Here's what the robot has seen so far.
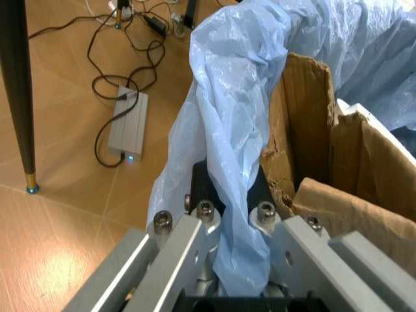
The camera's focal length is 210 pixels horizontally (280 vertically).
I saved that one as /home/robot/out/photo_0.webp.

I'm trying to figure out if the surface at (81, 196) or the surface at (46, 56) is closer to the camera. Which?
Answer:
the surface at (81, 196)
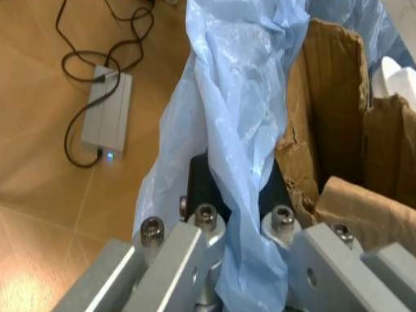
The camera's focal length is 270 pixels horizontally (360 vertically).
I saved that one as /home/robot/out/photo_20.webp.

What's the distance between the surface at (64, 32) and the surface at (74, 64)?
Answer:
11.9 centimetres
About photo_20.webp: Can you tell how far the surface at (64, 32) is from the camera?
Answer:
100.1 centimetres
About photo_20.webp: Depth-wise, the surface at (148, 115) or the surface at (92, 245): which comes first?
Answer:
the surface at (92, 245)
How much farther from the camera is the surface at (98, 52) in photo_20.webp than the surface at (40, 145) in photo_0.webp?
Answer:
25.0 centimetres
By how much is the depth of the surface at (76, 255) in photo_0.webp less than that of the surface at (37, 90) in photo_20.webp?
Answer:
18.1 centimetres
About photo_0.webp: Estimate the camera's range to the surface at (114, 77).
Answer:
101.5 centimetres
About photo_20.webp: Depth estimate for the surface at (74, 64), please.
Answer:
97.0 centimetres
